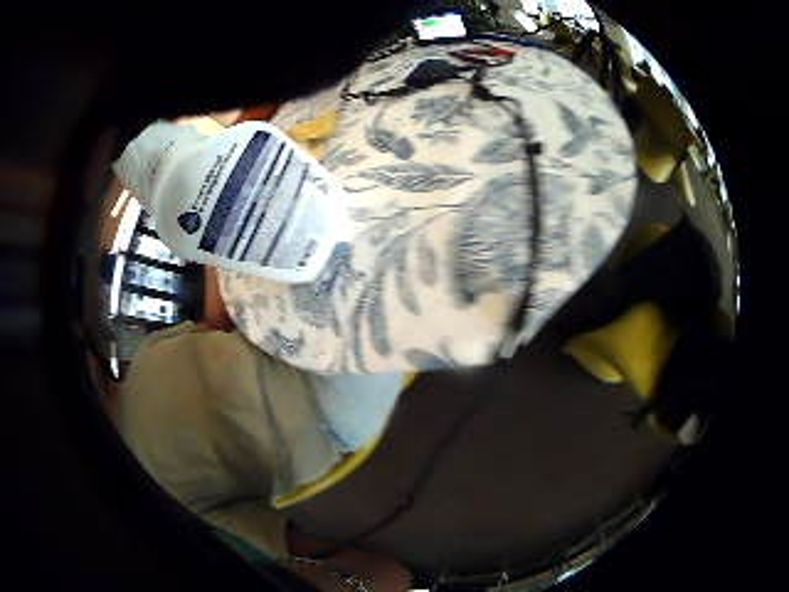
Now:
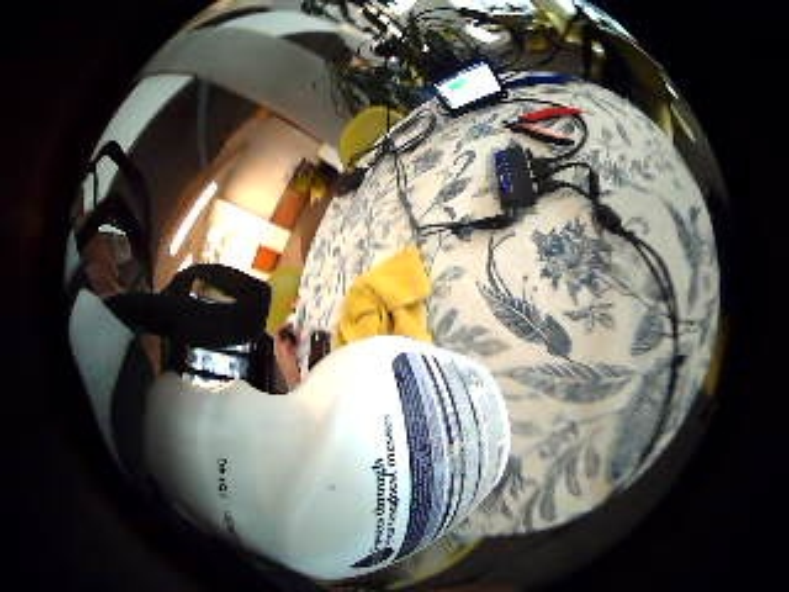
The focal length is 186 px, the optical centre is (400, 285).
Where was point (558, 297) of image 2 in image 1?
[416, 127]
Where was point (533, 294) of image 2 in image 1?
[399, 127]
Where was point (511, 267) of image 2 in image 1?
[392, 115]
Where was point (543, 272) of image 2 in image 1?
[412, 116]
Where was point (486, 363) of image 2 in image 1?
[347, 169]
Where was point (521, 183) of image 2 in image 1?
[426, 74]
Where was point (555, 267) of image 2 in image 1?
[423, 113]
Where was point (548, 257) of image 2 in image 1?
[421, 109]
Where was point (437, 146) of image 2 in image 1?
[393, 59]
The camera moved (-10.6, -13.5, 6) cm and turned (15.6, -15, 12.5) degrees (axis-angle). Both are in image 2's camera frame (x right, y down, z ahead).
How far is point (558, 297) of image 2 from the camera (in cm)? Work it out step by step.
Same point in image 1: (416, 127)
Lens distortion: too large to triangulate
Depth by eye ≈ 13.1 cm
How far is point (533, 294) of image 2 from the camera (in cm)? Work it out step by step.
Same point in image 1: (399, 127)
Lens distortion: too large to triangulate
Depth by eye ≈ 14.6 cm
